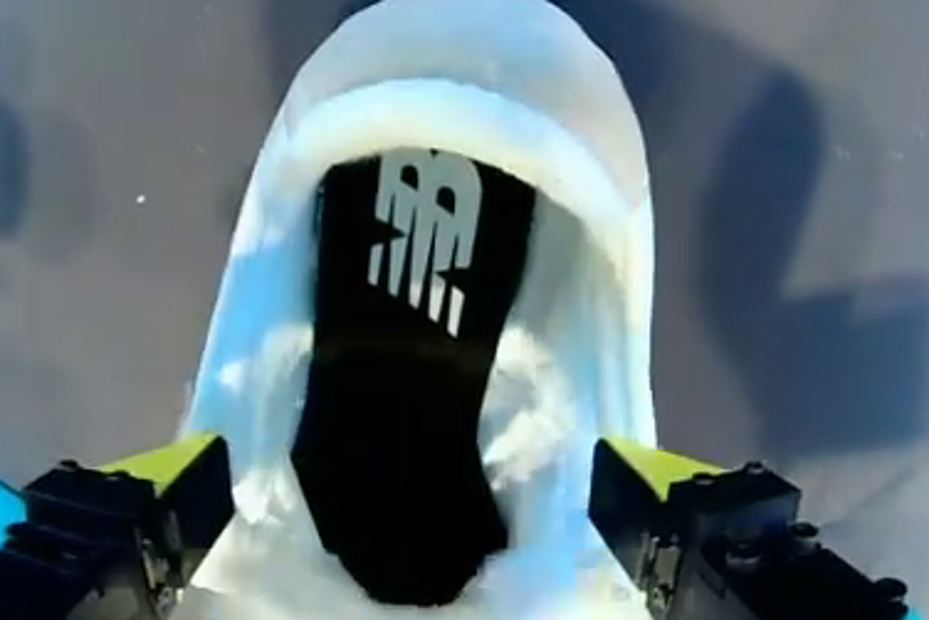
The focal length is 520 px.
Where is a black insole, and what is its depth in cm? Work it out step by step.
Pixel: (426, 226)
Endpoints: (309, 369), (486, 383)
Size in the image = √((486 - 309)² + (383 - 369)²) = 178 px
Actual size ≈ 5.3 cm
Distance from the camera = focal length × actual size / size in the image = 520 × 5.3 / 178 = 15.5 cm
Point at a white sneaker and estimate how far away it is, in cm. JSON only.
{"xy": [426, 349], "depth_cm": 14.9}
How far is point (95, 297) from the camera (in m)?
0.21
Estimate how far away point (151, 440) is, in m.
0.23
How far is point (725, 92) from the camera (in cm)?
15.8
